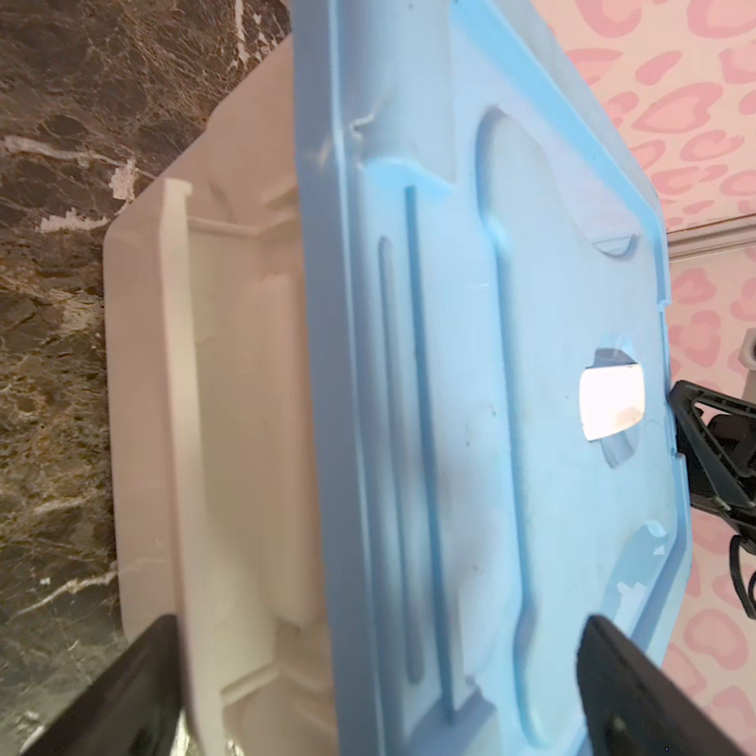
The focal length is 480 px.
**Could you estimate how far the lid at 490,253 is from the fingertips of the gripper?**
0.090 m

